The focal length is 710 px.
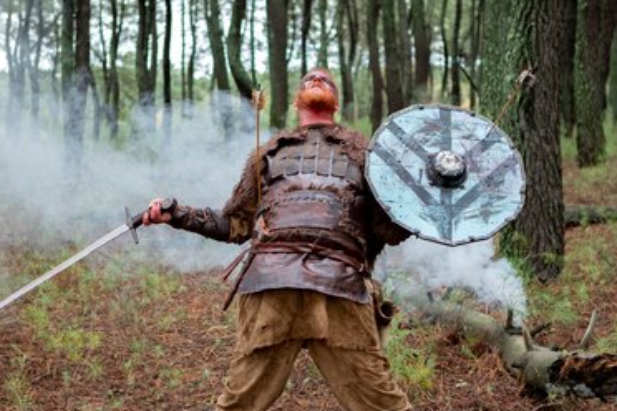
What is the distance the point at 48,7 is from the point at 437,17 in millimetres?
17444

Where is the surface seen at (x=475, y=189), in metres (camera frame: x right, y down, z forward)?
(0.71, -0.07, 3.07)

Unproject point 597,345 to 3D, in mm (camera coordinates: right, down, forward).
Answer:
(1769, 858, 4355)

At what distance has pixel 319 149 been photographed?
3142 mm

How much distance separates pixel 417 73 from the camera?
13.8 meters

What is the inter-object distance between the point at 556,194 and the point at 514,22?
4.72 feet

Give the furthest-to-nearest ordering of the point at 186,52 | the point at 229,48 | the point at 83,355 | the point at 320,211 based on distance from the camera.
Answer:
the point at 186,52 → the point at 229,48 → the point at 83,355 → the point at 320,211

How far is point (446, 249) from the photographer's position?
6.10m

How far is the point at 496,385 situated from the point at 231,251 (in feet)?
13.6

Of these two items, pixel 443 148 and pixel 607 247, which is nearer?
pixel 443 148

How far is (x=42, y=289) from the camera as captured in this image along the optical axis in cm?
601

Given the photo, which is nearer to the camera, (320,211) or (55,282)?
(320,211)

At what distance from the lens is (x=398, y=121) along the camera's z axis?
3.15 meters

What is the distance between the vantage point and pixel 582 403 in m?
3.77

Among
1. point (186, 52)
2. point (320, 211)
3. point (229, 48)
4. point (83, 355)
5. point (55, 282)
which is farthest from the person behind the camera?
point (186, 52)

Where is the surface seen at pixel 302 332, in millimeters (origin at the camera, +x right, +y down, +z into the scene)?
(-24, 514, 2865)

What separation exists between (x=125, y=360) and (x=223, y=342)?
2.28 feet

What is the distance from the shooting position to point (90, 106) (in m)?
24.0

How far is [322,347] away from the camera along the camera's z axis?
291 centimetres

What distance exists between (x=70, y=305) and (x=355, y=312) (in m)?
3.57

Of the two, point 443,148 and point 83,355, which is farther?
point 83,355

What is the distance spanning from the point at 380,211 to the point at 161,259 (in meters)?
4.69

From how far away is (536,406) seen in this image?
3808mm
